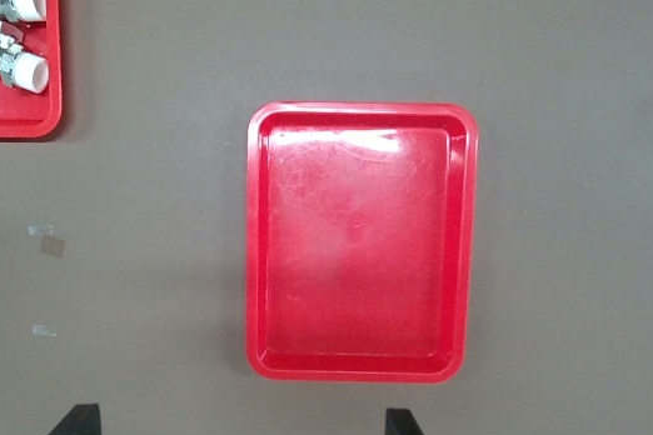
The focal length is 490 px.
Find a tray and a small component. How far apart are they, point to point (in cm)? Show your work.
Tray: at (360, 199), depth: about 58.9 cm
Small component: at (3, 58), depth: about 53.5 cm
Offset across the image: about 43.5 cm
Depth offset = 58.9 - 53.5 = 5.4 cm
Straight-line distance = sqrt(offset across the image^2 + depth offset^2) = sqrt(43.5^2 + 5.4^2) = 43.8 cm
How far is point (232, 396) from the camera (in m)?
0.628
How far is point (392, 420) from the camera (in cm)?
14.1
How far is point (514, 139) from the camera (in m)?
0.575
